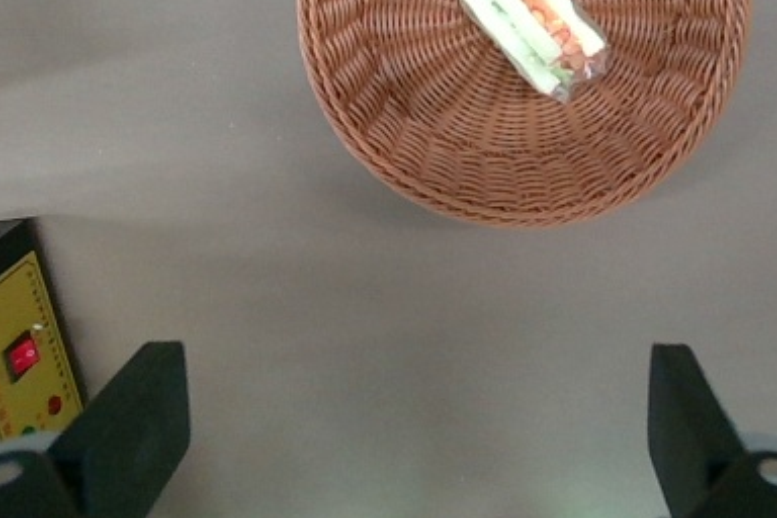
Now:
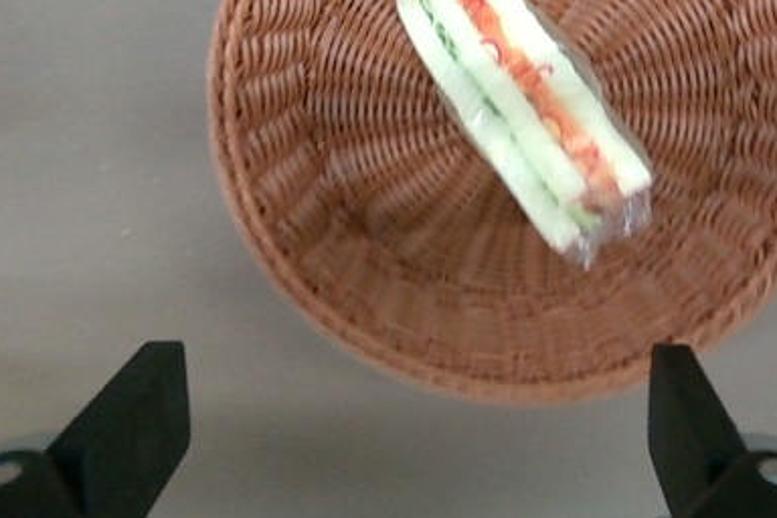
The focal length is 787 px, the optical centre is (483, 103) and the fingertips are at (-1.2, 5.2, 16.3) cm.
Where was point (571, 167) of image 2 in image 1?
[551, 40]
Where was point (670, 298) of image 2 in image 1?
[632, 148]
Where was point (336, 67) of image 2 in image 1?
out of view
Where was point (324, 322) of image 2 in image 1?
[385, 174]
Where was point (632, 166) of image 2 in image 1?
[592, 38]
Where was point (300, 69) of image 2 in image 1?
out of view
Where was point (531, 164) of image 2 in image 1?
[524, 41]
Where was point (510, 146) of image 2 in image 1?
[510, 30]
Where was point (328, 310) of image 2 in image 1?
[388, 165]
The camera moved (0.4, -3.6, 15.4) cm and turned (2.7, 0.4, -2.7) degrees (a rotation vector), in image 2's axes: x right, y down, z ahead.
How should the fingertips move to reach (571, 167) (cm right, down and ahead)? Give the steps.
Match in image 1: (551, 40)
Lens distortion: small
Corrected for the turn = (551, 40) rotated by (-2.7, -0.4, 2.7) degrees = (547, 80)
Parallax in y = 80 − 167 = -87 px
Pixels from centre = 80 − 103 = -23 px
Depth = (focal length × move down − pixels from centre × move ahead) / parallax = (787 × (-3.6) − (-23) × 15.4) / (-87) = (-2833.2 − (-354.2)) / (-87) = -2479 / (-87) = 28.5 cm
Right of the camera = (x − centre x) × depth / focal length = (571 − 483) × 28.5 / 787 = 3.2 cm
Down from the camera = (y − centre y) × depth / focal length = (167 − 103) × 28.5 / 787 = 2.3 cm
Offset = (right, down, depth) − fingertips = (3.2, 2.3, 28.5) − (-1.2, 5.2, 16.3) = (4.4, -2.9, 12.2) cm
If I closed now, would that point be between the fingertips? no
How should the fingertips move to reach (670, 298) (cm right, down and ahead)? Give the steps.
Match in image 1: (632, 148)
Lens distortion: small
Corrected for the turn = (632, 148) rotated by (-2.7, -0.4, 2.7) degrees = (624, 192)
Parallax in y = 192 − 298 = -106 px
Pixels from centre = 192 − 103 = 89 px
Depth = (focal length × move down − pixels from centre × move ahead) / parallax = (787 × (-3.6) − 89 × 15.4) / (-106) = (-2833.2 − 1370.6) / (-106) = -4203.8 / (-106) = 39.7 cm
Right of the camera = (x − centre x) × depth / focal length = (670 − 483) × 39.7 / 787 = 9.4 cm
Down from the camera = (y − centre y) × depth / focal length = (298 − 103) × 39.7 / 787 = 9.8 cm
Offset = (right, down, depth) − fingertips = (9.4, 9.8, 39.7) − (-1.2, 5.2, 16.3) = (10.6, 4.6, 23.4) cm
If I closed now, would that point be between the fingertips? no
